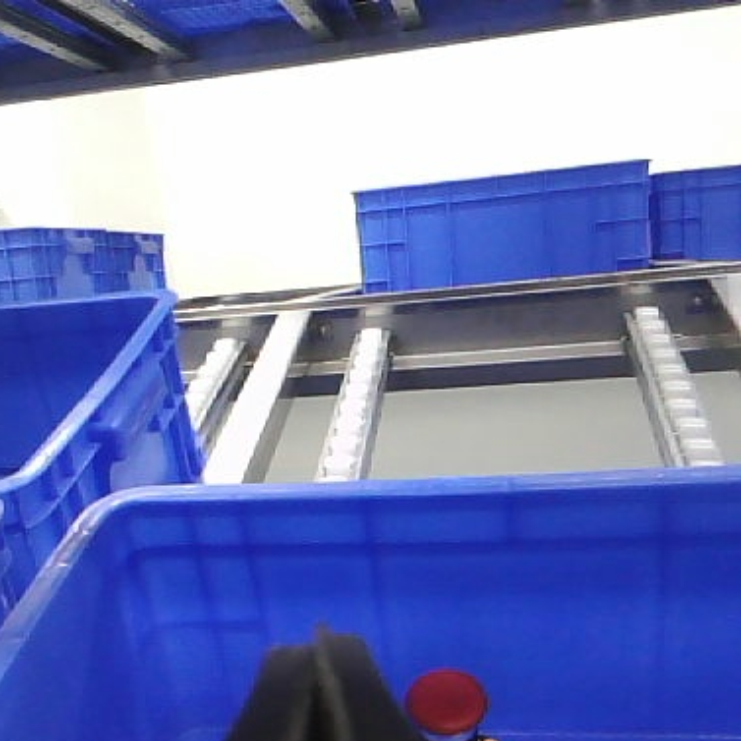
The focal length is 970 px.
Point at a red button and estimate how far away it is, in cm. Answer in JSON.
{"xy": [449, 702], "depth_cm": 46.3}
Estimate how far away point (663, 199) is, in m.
1.768
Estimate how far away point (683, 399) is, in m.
0.878
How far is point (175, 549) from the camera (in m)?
0.510
